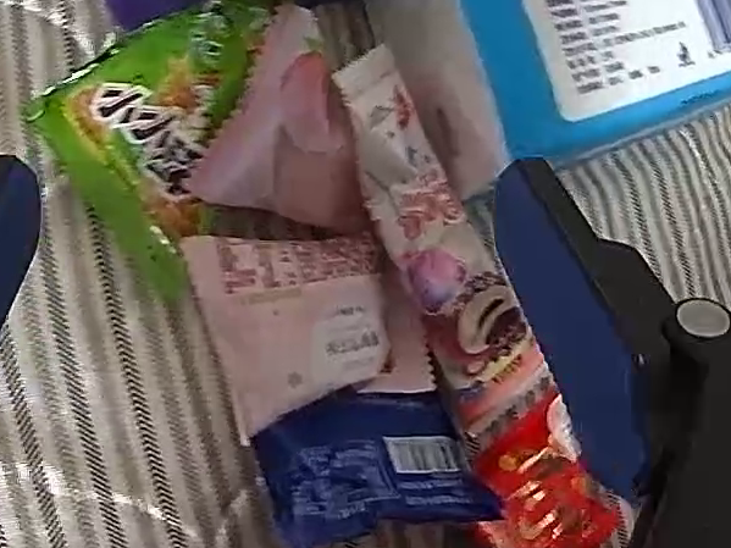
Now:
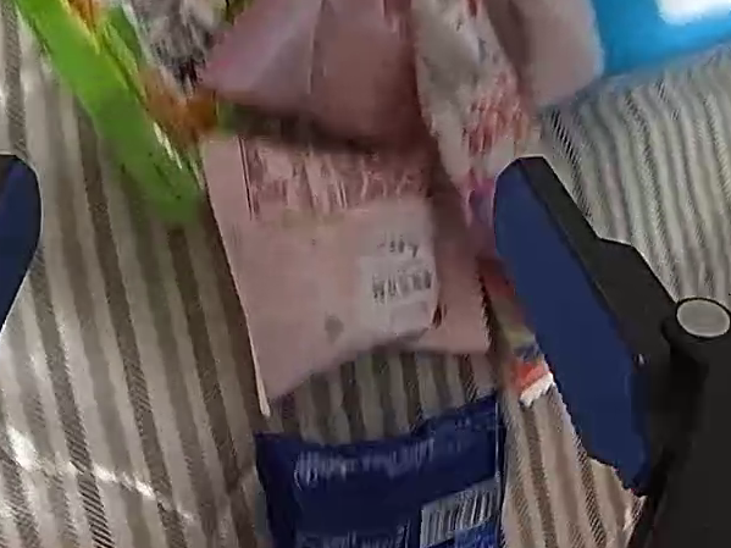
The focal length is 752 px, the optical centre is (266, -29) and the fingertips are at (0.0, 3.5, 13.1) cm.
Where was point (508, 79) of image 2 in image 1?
[437, 175]
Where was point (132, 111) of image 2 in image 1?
[134, 213]
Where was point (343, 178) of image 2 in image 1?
[300, 262]
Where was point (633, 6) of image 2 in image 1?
[538, 115]
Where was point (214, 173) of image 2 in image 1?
[199, 261]
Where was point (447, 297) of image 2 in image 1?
[396, 351]
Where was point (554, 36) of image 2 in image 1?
[471, 141]
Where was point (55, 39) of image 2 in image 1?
[68, 153]
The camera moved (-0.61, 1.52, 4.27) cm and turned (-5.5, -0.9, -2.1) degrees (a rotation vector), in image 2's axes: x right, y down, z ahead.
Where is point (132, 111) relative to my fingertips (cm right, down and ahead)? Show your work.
Same point in image 1: (134, 213)
Lens distortion: too large to triangulate
Estimated depth ≈ 15.0 cm
Right of the camera = (x − centre x) × depth ÷ focal length = (132 − 266) × 15.0 ÷ 752 = -2.7 cm
Down from the camera = (y − centre y) × depth ÷ focal length = (111 − (-29)) × 15.0 ÷ 752 = 2.8 cm
From the fingertips = (right, down, depth) − fingertips = (-2.7, 2.8, 15.0) − (0.0, 3.5, 13.1) = (-2.7, -0.7, 1.9) cm
Would the fingertips close on that exact spot? no
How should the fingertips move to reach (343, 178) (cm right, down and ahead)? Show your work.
Same point in image 1: (300, 262)
Lens distortion: significant, but it mostly cancels in the depth
With the camera's turn undone = (300, 262) rotated by (5.5, 0.9, 2.1) degrees = (302, 183)
Shift in x = 302 − 343 = -41 px
Pixels from centre = 302 − 266 = 36 px
Depth = (focal length × move right − pixels from centre × move ahead) ÷ shift = (752 × (-0.61) − 36 × 4.27) ÷ (-41) = (-458.72 − 153.72) ÷ (-41) = -612.44 ÷ (-41) = 14.9 cm
Right of the camera ≈ 1.6 cm
Down from the camera ≈ 4.3 cm
From the fingertips = (right, down, depth) − fingertips = (1.6, 4.3, 14.9) − (0.0, 3.5, 13.1) = (1.6, 0.8, 1.8) cm
Would the fingertips close on that exact spot? no
